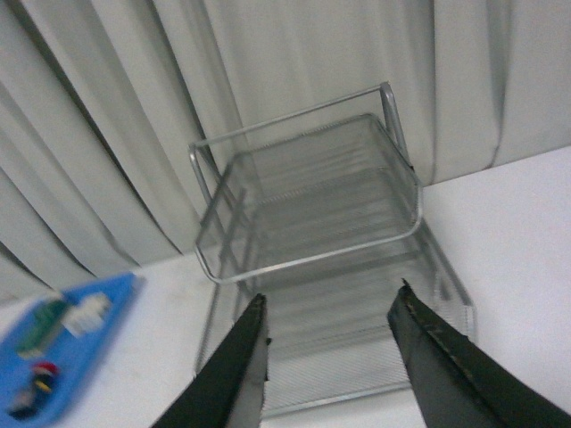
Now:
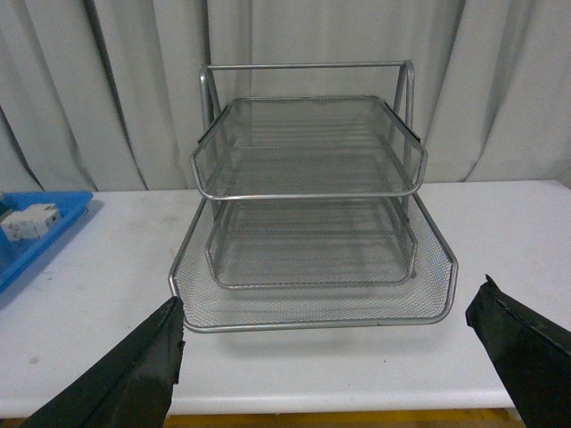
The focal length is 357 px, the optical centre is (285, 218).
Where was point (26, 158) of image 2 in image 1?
[72, 254]
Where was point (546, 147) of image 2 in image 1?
out of view
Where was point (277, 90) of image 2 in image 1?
[270, 136]
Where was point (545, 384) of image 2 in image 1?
on the gripper
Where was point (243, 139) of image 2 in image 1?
[252, 189]
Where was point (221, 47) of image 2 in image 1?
[207, 114]
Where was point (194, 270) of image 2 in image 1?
hidden
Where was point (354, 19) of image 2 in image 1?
[325, 48]
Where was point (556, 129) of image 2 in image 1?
out of view
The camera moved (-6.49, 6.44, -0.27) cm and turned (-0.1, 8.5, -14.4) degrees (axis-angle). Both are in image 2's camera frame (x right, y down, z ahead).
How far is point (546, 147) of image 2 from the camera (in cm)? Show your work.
Same point in image 1: out of view, so can't triangulate
Depth: about 67.4 cm
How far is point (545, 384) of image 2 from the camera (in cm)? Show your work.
Same point in image 1: it moves with the camera, so can't triangulate
Depth: about 7.6 cm
